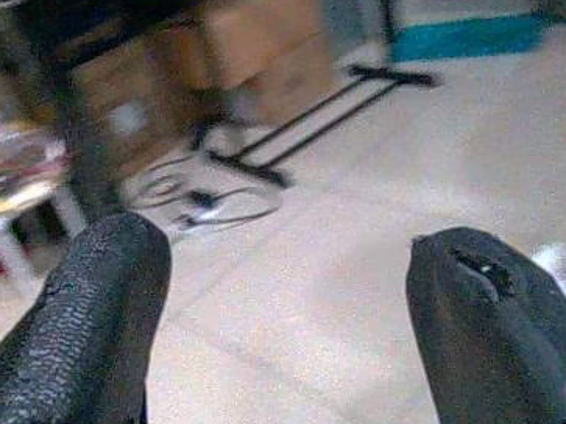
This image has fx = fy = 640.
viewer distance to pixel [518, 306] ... 0.074 metres.
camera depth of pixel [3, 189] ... 1.417 metres.
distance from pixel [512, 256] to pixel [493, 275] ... 0.007 metres.
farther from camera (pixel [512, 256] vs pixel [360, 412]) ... Pixel [360, 412].
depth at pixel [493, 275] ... 0.081 metres.
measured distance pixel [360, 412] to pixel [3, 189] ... 0.925 metres.
